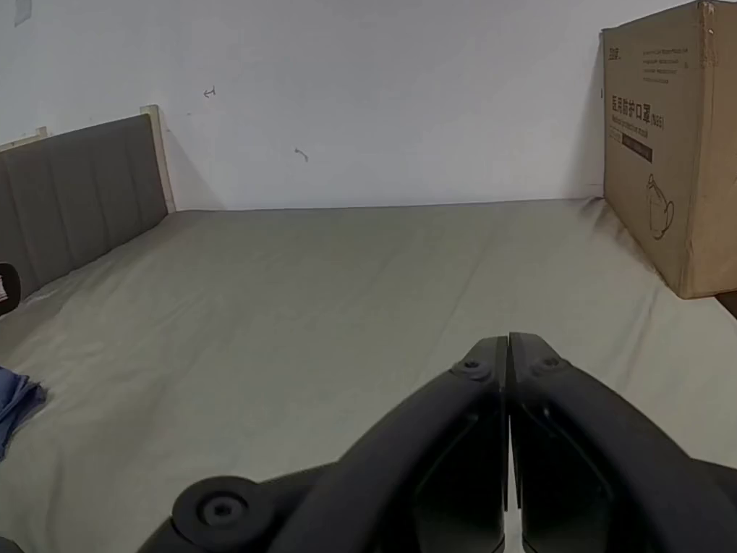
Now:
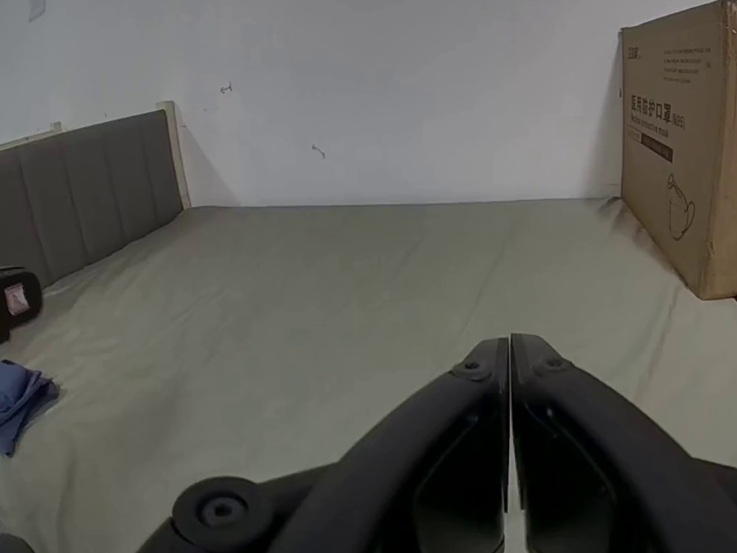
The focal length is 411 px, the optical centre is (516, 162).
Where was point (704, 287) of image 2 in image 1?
[685, 286]
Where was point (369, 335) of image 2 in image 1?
[352, 337]
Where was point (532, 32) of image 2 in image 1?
[514, 34]
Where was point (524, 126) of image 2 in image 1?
[506, 128]
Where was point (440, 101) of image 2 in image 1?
[423, 104]
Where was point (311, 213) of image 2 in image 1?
[295, 217]
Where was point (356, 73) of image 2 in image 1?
[339, 76]
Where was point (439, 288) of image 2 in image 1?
[421, 290]
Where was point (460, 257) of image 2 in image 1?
[442, 259]
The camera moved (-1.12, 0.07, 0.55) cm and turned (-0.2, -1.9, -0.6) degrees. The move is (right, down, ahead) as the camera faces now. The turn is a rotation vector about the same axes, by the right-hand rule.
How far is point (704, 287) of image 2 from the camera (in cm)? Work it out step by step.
In image 1: (685, 286)
Lens distortion: too large to triangulate
Depth by eye ≈ 63.5 cm
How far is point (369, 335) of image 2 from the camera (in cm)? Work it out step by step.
In image 1: (352, 337)
Lens distortion: too large to triangulate
Depth by eye ≈ 56.3 cm
